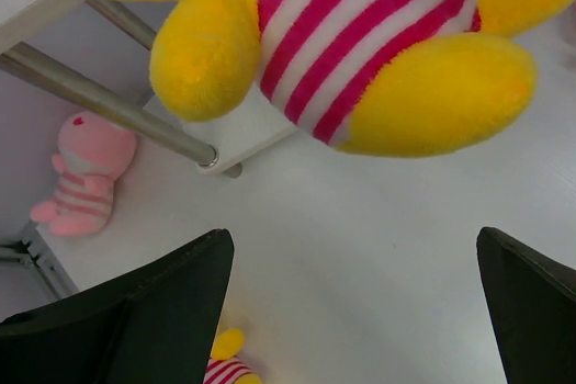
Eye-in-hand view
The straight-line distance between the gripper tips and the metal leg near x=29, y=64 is 11.3 in.
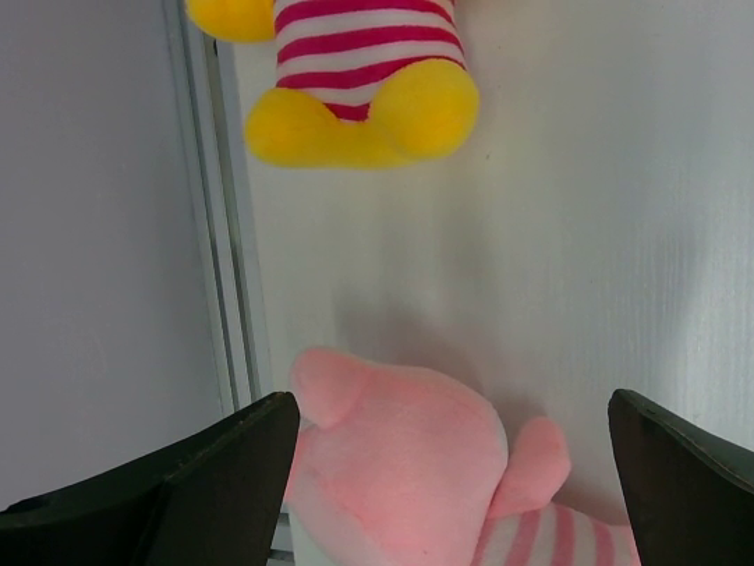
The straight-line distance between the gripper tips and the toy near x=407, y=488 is 3.3 in.
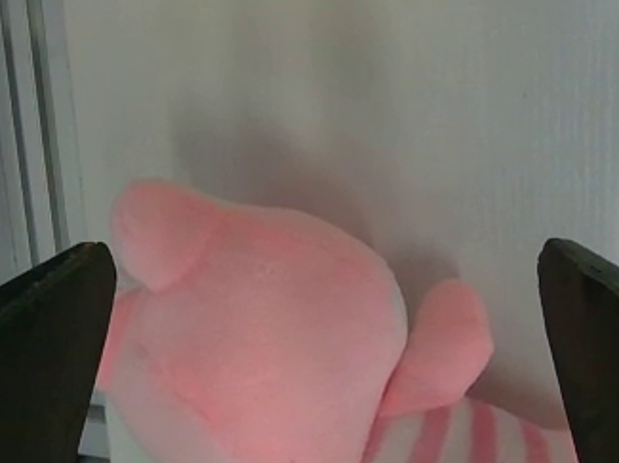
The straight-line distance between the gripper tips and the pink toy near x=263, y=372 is 3.3 in.
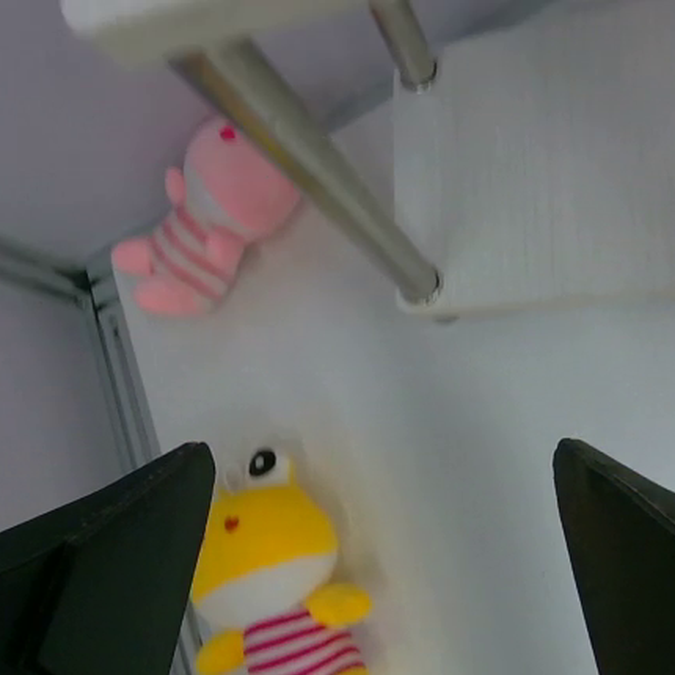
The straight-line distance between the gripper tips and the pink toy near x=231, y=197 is 14.7 in.
